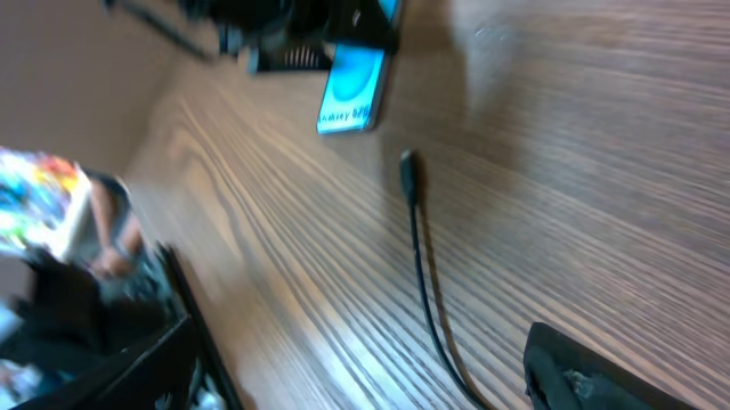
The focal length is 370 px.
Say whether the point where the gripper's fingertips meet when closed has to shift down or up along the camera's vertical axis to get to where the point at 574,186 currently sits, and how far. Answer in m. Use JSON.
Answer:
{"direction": "up", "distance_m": 0.043}

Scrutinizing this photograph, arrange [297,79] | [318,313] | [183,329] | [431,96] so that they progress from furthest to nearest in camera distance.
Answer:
[297,79] → [318,313] → [431,96] → [183,329]

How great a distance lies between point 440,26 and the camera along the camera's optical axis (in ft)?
0.869

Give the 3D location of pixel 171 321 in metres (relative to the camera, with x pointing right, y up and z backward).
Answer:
(-0.203, -0.126, -0.394)

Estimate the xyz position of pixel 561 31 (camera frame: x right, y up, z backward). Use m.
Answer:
(0.110, 0.095, -0.202)

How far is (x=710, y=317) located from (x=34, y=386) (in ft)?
1.458

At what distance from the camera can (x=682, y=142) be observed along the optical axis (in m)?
0.154

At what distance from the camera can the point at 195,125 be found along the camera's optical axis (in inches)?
22.43

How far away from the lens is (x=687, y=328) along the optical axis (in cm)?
13.9

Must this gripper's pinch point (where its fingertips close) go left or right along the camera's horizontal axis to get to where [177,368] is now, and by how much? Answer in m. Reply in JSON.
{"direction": "left", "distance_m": 0.042}

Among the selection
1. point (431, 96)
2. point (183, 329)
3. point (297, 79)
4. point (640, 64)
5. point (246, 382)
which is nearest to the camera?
point (183, 329)

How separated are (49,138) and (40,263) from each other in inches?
20.62

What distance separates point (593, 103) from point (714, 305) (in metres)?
0.100

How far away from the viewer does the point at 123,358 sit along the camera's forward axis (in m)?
0.070

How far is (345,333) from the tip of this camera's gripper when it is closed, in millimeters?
172

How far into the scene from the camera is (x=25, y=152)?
2.285 ft

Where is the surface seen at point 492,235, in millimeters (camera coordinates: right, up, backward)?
(71, -17, -202)

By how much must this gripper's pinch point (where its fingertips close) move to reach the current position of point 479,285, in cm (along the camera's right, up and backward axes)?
(6.4, -0.9, -10.5)

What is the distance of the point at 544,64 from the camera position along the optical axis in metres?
0.204

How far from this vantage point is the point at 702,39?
0.519 ft

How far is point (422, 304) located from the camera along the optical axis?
0.216 m

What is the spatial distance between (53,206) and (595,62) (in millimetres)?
2405

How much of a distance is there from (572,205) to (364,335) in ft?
0.486

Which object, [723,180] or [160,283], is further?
[160,283]

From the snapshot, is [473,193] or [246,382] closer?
[473,193]

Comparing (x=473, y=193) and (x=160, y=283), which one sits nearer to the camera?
(x=473, y=193)

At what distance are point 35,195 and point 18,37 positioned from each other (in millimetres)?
1634
